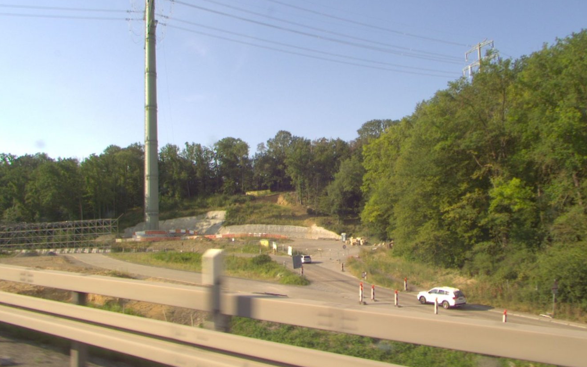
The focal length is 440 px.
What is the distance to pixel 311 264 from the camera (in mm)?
76216

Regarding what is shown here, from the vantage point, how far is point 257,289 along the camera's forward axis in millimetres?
49287

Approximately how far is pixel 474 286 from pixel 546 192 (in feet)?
39.9

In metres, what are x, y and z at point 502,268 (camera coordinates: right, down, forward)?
(20.36, 7.98, 41.41)

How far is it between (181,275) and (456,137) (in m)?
40.8

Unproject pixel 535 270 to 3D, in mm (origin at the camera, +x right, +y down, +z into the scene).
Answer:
(21092, 7271, 36949)

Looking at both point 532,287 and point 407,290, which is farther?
point 407,290

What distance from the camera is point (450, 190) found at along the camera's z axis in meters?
49.2

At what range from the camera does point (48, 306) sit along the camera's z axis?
42.8 m

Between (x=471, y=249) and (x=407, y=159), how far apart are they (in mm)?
13863

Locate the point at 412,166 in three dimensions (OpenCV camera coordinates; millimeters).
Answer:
(14629, -1935, 53201)

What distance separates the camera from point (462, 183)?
168ft

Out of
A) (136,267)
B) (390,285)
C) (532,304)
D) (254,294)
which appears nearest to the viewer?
(532,304)

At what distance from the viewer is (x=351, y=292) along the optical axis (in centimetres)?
4691

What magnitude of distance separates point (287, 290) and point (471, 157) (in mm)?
26009

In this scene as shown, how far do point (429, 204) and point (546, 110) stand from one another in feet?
59.1

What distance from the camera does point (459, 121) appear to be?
51604 mm

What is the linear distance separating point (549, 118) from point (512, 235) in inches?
508

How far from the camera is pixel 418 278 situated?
52.3m

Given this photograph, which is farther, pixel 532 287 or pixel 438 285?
pixel 438 285

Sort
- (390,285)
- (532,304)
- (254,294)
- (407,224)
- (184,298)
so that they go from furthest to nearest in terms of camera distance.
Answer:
(407,224) > (390,285) > (184,298) > (254,294) > (532,304)

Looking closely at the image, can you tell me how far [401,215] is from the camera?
52.8 meters

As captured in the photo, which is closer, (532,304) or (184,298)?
(532,304)
